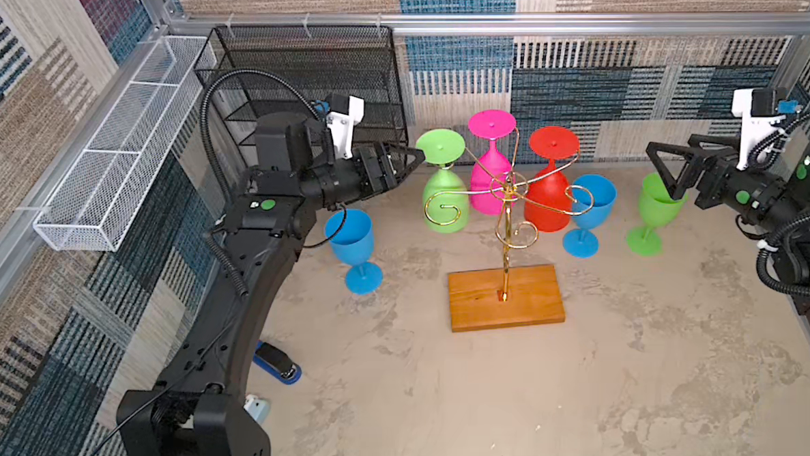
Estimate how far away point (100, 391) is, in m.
0.784
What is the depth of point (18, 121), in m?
0.649
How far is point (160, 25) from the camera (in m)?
0.926
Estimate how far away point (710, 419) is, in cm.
85.9
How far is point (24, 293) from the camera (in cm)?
65.6
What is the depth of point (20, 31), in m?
0.653
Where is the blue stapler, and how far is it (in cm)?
(281, 366), 87.5 cm
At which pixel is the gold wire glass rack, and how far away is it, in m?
(441, 205), 0.841 m
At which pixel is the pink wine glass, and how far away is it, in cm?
(493, 182), 76.8 cm
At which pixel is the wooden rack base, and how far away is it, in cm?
(495, 297), 98.9 cm
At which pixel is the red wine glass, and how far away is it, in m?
(548, 198), 0.840 m
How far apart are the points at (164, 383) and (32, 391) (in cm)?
39.3
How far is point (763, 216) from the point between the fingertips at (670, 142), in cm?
15.2
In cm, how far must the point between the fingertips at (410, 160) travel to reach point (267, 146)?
22.6
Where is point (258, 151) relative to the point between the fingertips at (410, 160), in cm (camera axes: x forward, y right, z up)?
-17.4, -15.1, -0.9
